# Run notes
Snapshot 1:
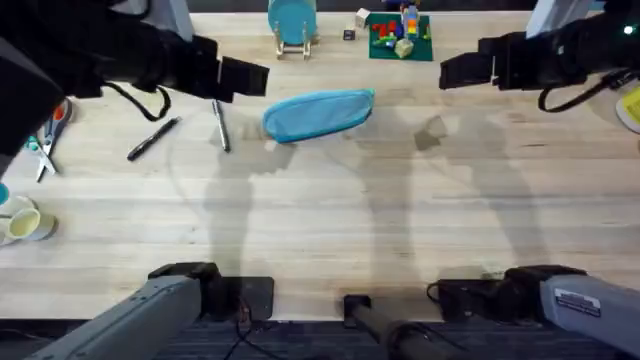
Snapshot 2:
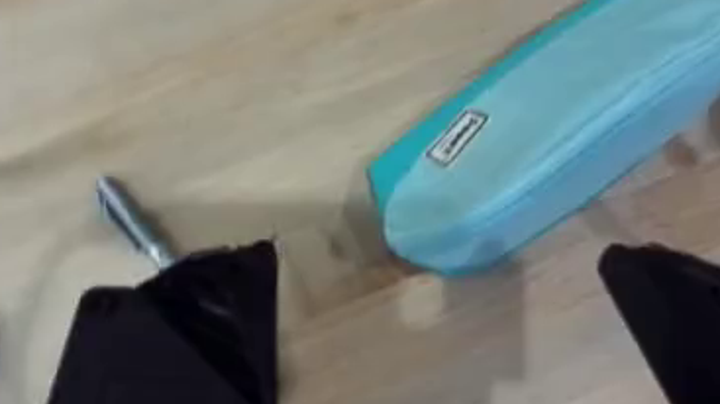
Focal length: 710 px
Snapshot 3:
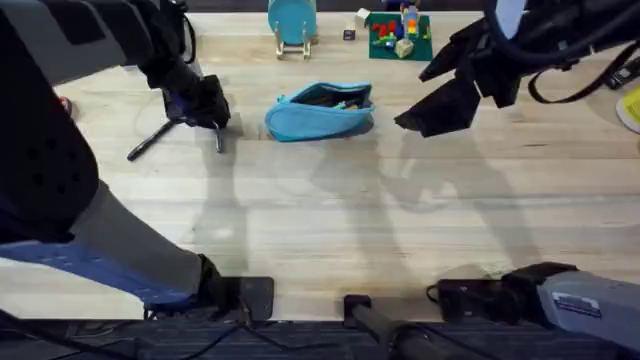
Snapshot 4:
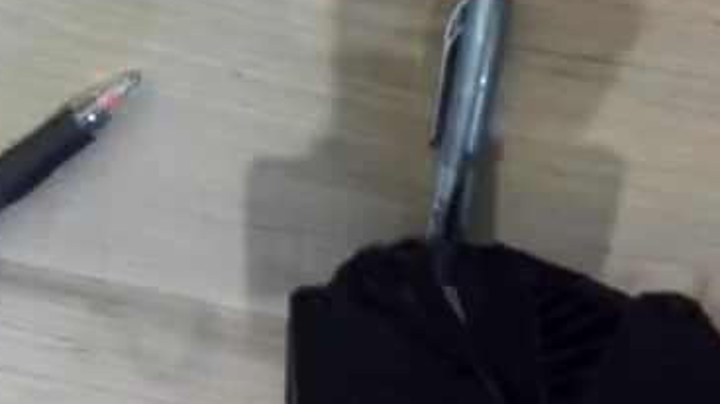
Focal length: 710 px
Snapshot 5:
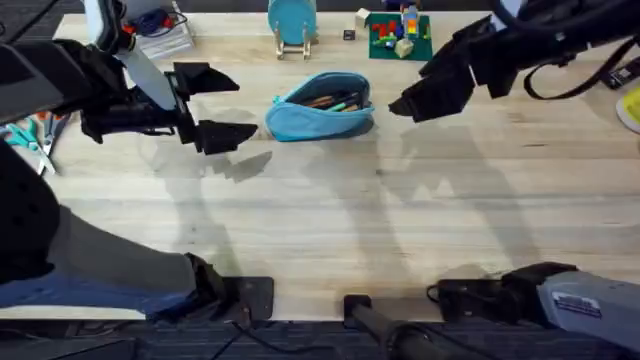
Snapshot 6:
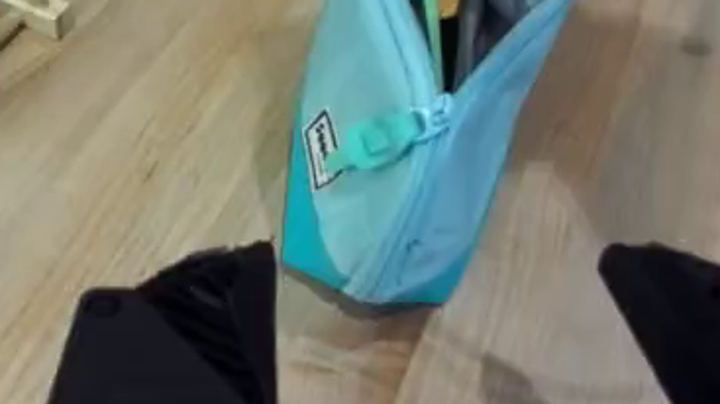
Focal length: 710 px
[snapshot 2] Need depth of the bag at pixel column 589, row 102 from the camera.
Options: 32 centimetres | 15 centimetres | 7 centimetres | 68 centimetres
32 centimetres
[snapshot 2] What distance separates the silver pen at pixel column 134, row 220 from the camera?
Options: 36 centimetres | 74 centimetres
36 centimetres
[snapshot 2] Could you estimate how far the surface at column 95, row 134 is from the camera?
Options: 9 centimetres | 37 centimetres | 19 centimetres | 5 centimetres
37 centimetres
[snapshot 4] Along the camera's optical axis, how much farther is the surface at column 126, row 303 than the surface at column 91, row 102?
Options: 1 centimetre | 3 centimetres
3 centimetres
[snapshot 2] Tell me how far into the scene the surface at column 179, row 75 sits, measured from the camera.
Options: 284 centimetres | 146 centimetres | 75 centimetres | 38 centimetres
38 centimetres
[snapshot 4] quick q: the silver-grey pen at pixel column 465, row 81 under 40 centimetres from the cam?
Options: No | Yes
Yes
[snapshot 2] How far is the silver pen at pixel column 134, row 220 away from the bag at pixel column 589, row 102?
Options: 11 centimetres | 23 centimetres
23 centimetres
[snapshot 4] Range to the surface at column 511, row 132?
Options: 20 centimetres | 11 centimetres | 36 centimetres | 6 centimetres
20 centimetres
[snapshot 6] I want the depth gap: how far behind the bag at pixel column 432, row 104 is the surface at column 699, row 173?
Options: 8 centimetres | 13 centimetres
13 centimetres
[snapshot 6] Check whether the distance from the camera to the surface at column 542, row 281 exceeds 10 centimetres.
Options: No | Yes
Yes
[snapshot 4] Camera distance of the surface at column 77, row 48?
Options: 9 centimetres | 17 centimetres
17 centimetres
